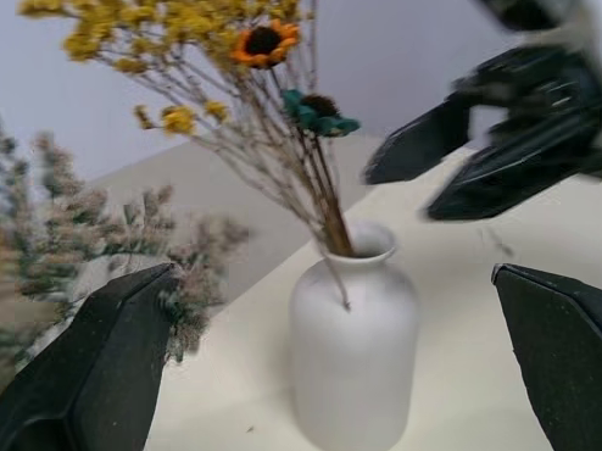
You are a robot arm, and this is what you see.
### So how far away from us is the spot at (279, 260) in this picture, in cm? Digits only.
49.1

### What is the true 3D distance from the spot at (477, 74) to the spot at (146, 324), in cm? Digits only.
21.6

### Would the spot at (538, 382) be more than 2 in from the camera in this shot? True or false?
True.

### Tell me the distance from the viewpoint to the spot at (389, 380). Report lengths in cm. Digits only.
27.4

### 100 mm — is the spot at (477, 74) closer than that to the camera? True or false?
False.

